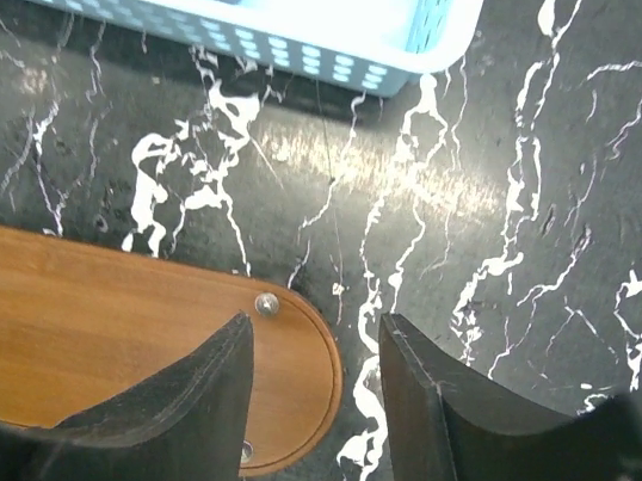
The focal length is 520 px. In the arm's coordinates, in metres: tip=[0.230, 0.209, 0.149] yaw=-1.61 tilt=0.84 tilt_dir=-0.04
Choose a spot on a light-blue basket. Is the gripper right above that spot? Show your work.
Light-blue basket: pixel (338, 57)
Where the gripper would land: (316, 283)
Gap right in the image ≈ 0.010 m
Gap up in the image ≈ 0.098 m
Image right, in the arm's axes = (cos(yaw), sin(yaw)) = (cos(-1.61), sin(-1.61)) = (-0.039, -0.999)
Image up, in the arm's axes = (-sin(yaw), cos(yaw)) = (0.999, -0.039)
Move = gap right · image right + gap up · image up = 0.010 · (-0.039, -0.999) + 0.098 · (0.999, -0.039) = (0.098, -0.014) m
Target = tip + move = (0.230, 0.209) + (0.098, -0.014) = (0.328, 0.195) m
Distance to move = √(0.098² + (-0.014)²) = 0.099 m
Lined up (within 0.02 m)? 0.099 ≥ 0.02, so no
